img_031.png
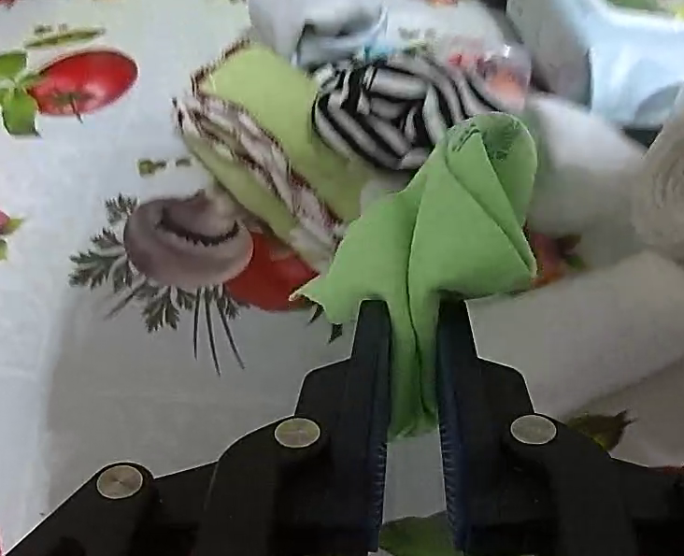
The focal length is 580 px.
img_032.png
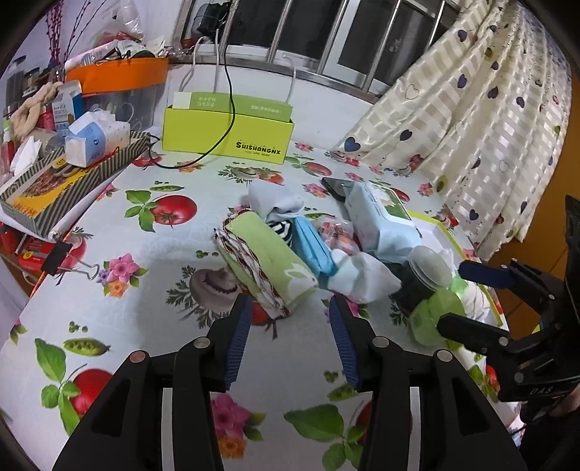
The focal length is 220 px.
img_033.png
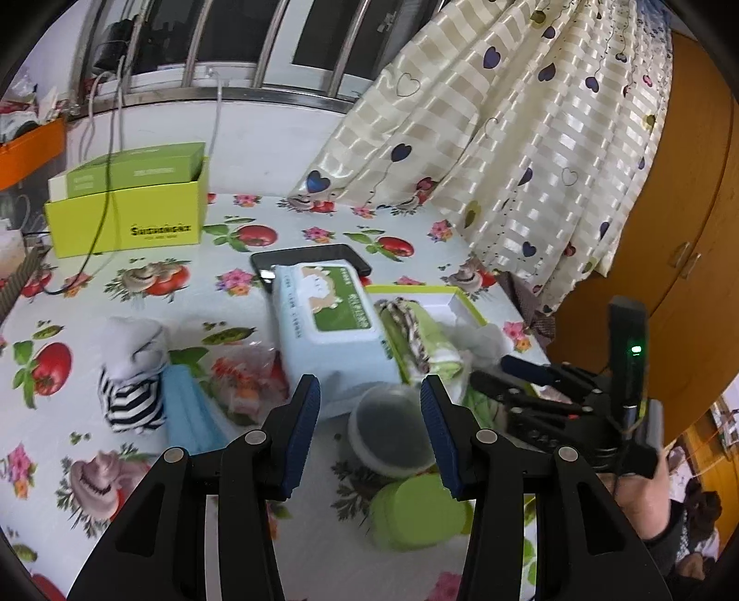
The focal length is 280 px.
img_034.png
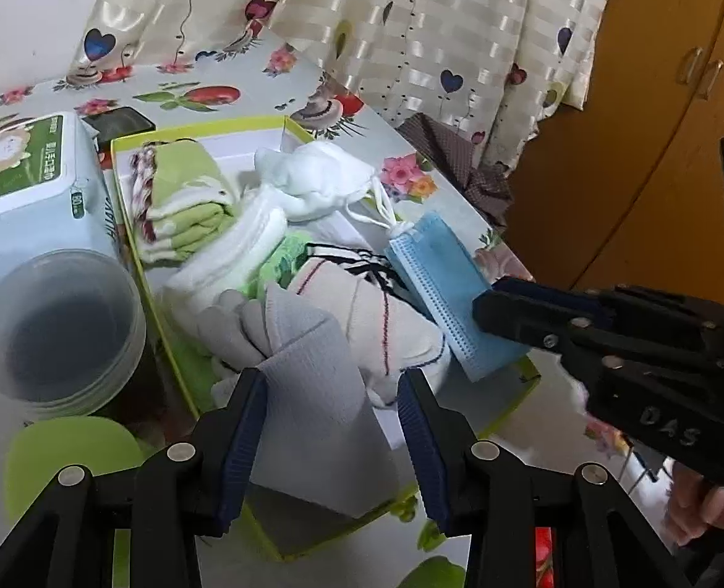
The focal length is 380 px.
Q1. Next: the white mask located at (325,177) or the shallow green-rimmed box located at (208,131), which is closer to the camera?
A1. The white mask.

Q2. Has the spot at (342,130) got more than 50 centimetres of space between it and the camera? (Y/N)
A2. N.

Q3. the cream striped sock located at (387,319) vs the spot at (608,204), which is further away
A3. The spot at (608,204).

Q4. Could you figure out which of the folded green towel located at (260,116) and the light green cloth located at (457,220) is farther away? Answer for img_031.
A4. The folded green towel.

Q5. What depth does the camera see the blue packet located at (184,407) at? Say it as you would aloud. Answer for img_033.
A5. Fifteen centimetres.

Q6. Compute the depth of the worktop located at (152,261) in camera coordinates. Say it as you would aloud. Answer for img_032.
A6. Nineteen centimetres.

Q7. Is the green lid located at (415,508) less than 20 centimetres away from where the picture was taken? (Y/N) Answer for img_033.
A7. Y.

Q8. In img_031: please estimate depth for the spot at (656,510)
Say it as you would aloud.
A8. Seven centimetres.

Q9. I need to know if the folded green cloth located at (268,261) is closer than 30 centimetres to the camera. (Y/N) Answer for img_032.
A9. Y.

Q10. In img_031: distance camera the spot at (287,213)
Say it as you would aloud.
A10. Twenty centimetres.

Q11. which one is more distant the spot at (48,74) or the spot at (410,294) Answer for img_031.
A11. The spot at (48,74).

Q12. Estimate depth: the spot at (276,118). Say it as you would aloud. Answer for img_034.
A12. Twenty-eight centimetres.

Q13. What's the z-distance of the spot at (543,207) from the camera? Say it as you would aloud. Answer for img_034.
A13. Eighty-three centimetres.

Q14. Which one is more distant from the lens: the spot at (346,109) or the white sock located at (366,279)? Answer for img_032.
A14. The spot at (346,109).

